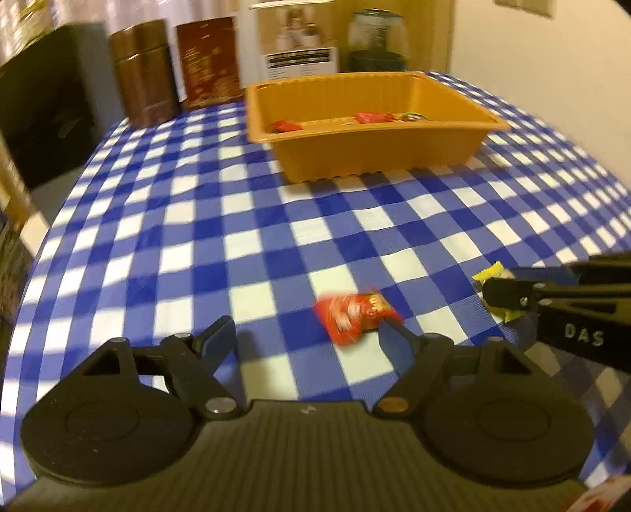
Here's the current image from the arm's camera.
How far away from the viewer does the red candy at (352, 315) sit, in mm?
161
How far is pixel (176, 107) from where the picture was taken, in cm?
45.7
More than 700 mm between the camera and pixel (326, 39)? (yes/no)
no
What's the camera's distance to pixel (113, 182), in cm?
31.3
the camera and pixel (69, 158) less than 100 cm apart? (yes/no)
yes
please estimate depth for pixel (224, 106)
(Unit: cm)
47.3
